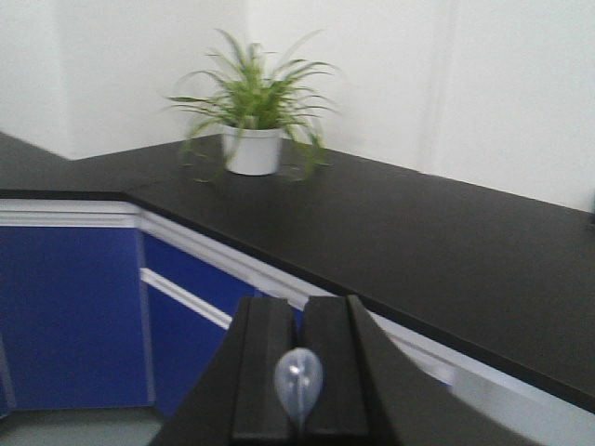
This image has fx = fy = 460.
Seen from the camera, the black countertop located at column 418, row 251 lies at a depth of 85.6 cm.
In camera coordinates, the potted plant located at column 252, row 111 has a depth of 115.3 cm.
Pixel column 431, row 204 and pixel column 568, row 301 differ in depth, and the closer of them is pixel column 568, row 301.
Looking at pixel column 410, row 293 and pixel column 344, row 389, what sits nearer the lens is pixel column 344, row 389.
